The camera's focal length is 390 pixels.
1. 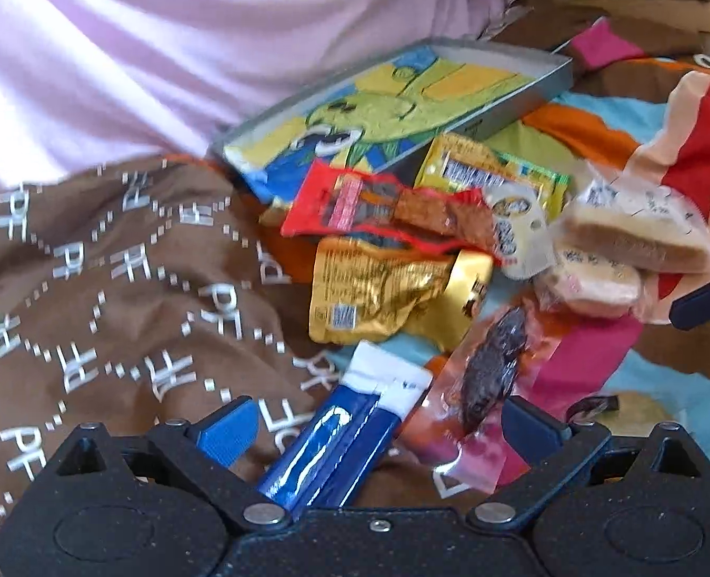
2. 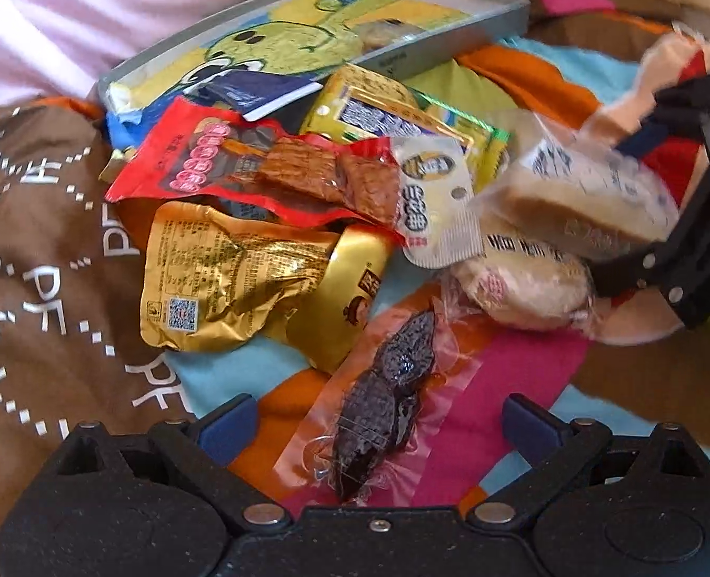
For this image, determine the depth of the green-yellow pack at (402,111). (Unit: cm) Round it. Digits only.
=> 20
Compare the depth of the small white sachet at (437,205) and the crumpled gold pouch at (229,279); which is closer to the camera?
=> crumpled gold pouch
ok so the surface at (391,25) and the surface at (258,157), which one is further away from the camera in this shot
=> surface at (391,25)
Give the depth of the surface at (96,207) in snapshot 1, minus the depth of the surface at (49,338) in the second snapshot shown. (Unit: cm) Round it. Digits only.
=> 11
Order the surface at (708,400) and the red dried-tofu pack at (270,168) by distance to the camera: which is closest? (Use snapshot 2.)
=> surface at (708,400)
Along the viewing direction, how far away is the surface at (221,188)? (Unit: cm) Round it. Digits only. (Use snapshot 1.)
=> 32
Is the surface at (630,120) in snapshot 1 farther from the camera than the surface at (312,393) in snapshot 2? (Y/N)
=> Y
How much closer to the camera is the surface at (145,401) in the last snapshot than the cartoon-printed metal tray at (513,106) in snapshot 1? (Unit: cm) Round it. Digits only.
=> 17
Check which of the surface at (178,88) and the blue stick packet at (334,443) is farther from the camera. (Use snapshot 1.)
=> surface at (178,88)
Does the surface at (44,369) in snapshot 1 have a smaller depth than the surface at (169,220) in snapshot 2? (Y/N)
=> N
